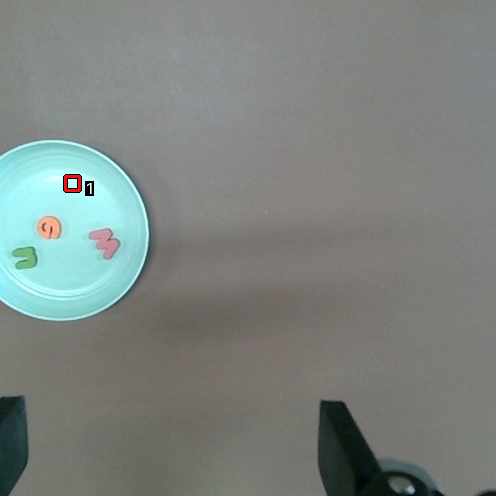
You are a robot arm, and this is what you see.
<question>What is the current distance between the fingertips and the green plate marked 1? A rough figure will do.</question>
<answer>Approx. 42 cm</answer>
